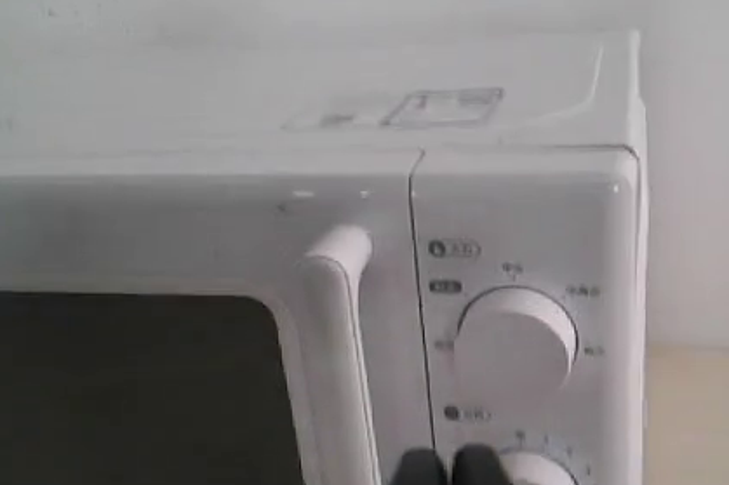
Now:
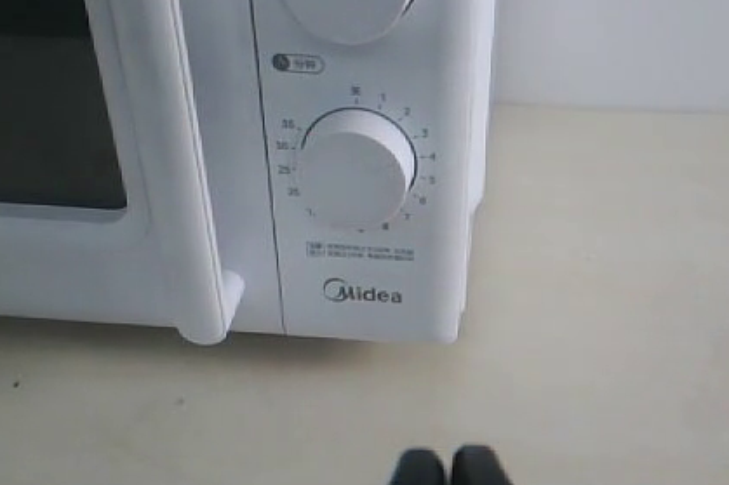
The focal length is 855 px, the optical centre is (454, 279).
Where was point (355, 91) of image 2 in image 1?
[520, 435]
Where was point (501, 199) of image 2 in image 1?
[657, 455]
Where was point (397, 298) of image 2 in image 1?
out of view
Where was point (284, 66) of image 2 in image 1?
[455, 416]
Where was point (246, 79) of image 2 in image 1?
[420, 425]
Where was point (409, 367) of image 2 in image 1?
out of view
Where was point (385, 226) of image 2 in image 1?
out of view
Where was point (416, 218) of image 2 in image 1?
out of view
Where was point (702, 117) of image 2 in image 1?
out of view
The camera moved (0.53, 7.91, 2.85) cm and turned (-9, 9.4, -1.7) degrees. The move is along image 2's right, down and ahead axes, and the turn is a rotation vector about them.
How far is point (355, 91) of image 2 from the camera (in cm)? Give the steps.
Match in image 1: (520, 435)
Lens distortion: small
With the camera's turn undone = (520, 435) rotated by (9, -9.4, 1.7) degrees = (377, 299)
Shift in y = 299 − 91 = 208 px
Pixels from centre = 299 − 279 = 20 px
Depth = (focal length × move down − pixels from centre × move ahead) / shift = (855 × 7.91 − 20 × 2.85) / 208 = (6763.05 − 57) / 208 = 6706.05 / 208 = 32.2 cm
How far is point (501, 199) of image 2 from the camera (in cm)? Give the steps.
Match in image 1: (657, 455)
Lens distortion: small
With the camera's turn undone = (657, 455) rotated by (9, -9.4, 1.7) degrees = (507, 319)
Shift in y = 319 − 199 = 120 px
Pixels from centre = 319 − 279 = 40 px
Depth = (focal length × move down − pixels from centre × move ahead) / shift = (855 × 7.91 − 40 × 2.85) / 120 = (6763.05 − 114) / 120 = 6649.05 / 120 = 55.4 cm
